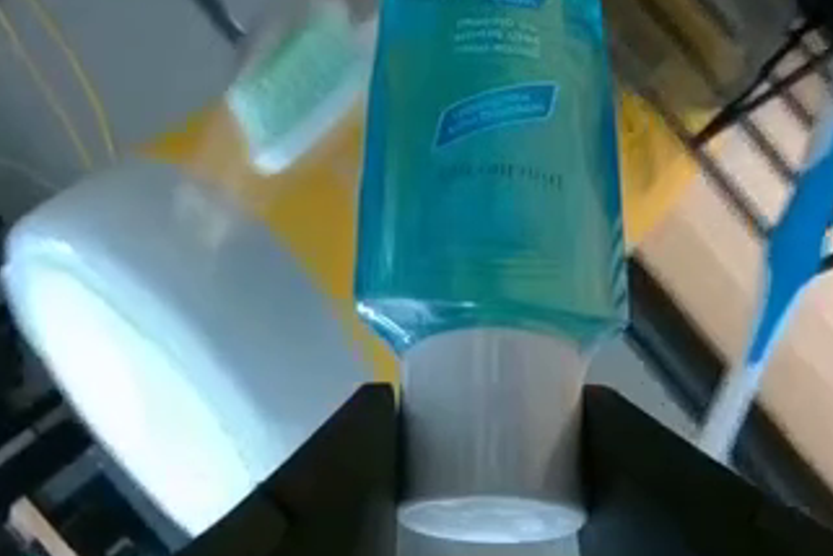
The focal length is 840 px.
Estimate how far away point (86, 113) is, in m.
2.58
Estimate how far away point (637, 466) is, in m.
0.08
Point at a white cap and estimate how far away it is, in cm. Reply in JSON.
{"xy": [489, 380], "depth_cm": 9.3}
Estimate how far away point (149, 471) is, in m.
0.22
